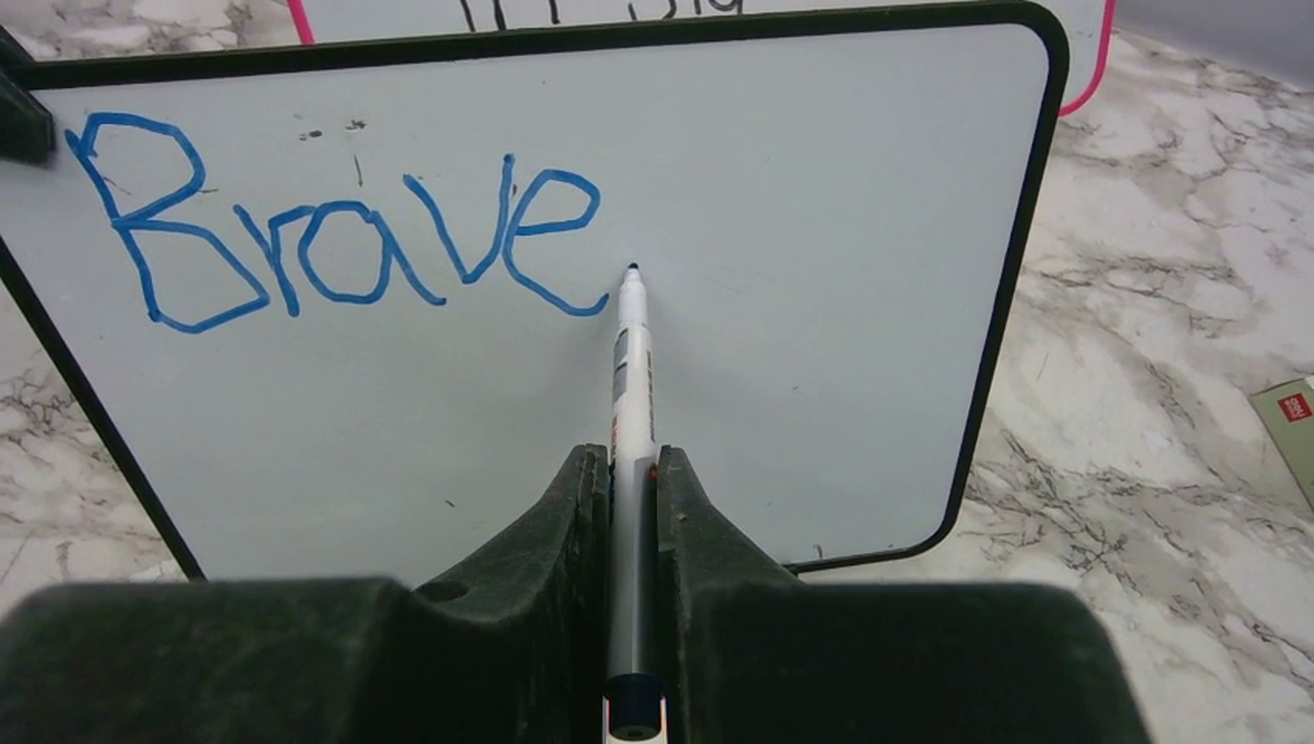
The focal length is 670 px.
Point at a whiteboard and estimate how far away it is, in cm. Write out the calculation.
Position in the image: (335, 368)
Endpoints: (38, 333), (1013, 279)
Span in pixels = √((1013 - 38)² + (333 - 279)²) = 976 px
True span ≈ 29.5 cm
Distance from the camera = focal length · true span / span in pixels = 670 · 29.5 / 976 = 20.3 cm
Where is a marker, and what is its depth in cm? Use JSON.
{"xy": [631, 572], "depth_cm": 11.4}
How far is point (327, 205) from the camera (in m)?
0.18
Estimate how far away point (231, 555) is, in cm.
23.5
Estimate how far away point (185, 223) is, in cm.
18.0
